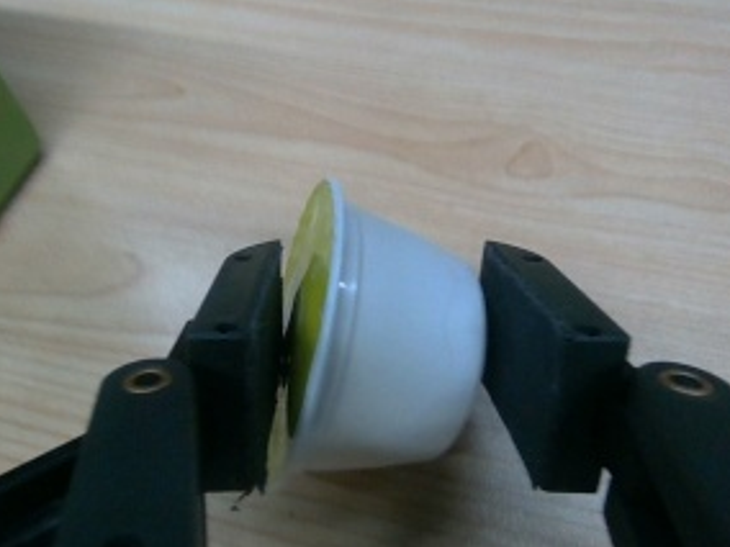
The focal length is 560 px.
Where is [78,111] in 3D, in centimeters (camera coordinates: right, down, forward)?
(-8.8, -4.9, 16.3)

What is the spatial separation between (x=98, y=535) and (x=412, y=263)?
0.058 meters

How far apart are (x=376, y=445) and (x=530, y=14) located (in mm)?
167

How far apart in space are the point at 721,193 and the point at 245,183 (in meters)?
0.125

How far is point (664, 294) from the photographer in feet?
0.442

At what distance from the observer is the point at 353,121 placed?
0.535 feet

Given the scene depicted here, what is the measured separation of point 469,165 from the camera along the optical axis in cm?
15.5

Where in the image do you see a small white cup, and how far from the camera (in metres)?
[404,342], 0.082 metres

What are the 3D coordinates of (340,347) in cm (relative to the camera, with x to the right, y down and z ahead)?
(-0.4, 1.0, 7.8)

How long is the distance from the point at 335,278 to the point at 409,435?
0.085 ft

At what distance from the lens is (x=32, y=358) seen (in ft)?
0.396

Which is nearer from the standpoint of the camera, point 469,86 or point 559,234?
point 559,234

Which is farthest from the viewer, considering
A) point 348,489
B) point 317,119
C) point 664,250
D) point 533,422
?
point 317,119

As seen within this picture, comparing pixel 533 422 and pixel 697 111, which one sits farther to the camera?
pixel 697 111

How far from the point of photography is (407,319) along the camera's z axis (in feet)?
0.272

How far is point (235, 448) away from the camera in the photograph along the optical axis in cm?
7.3

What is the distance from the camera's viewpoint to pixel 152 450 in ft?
0.180

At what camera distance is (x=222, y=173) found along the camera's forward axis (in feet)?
0.497
